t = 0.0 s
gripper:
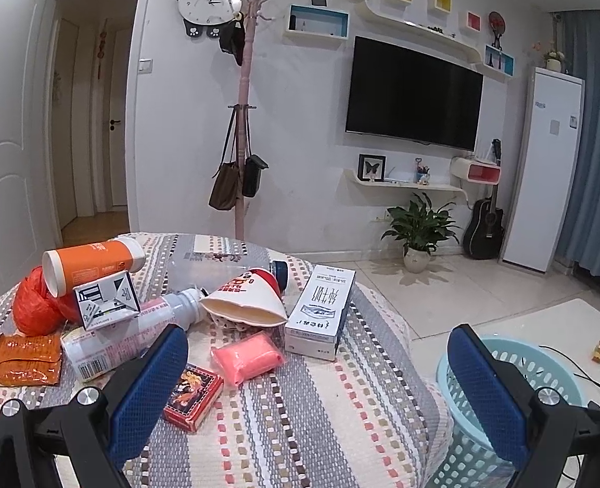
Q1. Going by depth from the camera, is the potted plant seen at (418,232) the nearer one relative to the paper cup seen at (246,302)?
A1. no

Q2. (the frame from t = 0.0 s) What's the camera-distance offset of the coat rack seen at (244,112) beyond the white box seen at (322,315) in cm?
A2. ~118cm

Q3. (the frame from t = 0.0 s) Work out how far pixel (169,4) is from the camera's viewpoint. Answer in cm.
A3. ~136cm

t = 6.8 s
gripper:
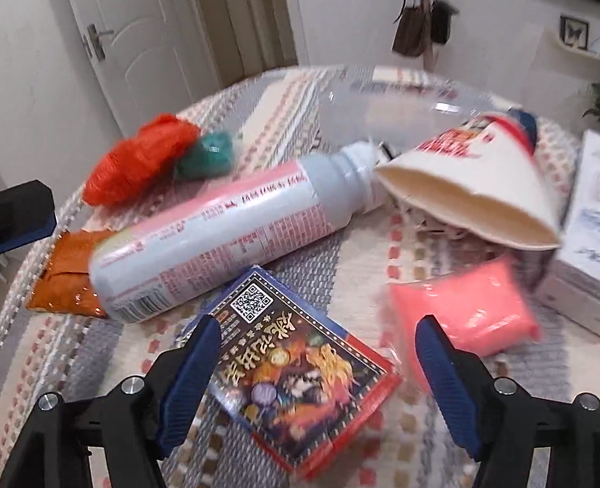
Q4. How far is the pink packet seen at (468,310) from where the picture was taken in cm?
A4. ~12cm

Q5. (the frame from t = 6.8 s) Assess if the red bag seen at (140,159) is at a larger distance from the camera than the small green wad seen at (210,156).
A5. no

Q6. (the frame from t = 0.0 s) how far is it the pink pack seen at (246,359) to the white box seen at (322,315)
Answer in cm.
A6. ~10cm

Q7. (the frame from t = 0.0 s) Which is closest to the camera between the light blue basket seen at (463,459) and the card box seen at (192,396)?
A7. the card box

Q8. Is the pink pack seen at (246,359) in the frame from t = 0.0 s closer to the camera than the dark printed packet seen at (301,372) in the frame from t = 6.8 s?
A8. no

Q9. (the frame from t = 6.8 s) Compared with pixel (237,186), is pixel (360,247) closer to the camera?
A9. no

